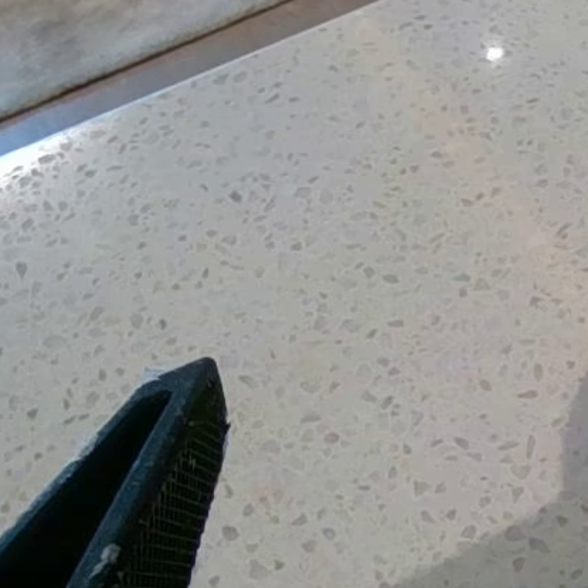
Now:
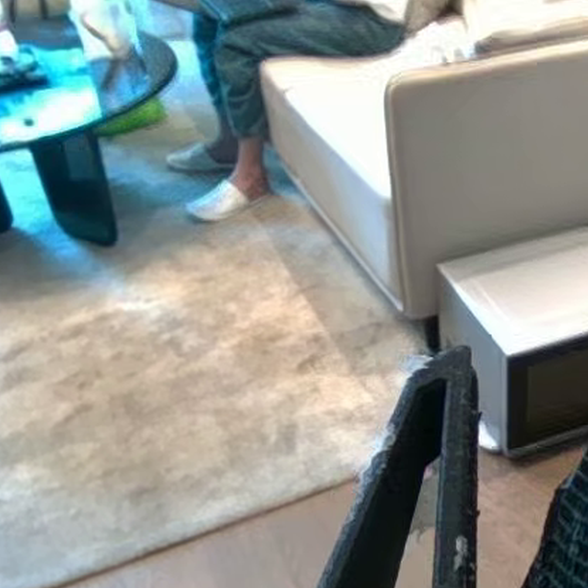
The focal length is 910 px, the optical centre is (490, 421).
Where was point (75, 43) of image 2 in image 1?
out of view
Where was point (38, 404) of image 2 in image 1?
out of view
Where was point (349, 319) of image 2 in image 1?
out of view
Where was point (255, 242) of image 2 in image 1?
out of view
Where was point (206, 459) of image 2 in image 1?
out of view
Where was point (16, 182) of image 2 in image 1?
out of view
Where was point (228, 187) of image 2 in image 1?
out of view
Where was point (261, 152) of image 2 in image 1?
out of view
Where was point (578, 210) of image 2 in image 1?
out of view
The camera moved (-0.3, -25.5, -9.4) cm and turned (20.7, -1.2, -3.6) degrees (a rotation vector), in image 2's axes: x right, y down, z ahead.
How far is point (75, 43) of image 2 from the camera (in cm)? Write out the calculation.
Match in image 1: out of view, so can't triangulate
Estimated depth ≈ 219.2 cm
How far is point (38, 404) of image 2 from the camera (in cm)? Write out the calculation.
Match in image 1: out of view, so can't triangulate
Estimated depth ≈ 191.3 cm
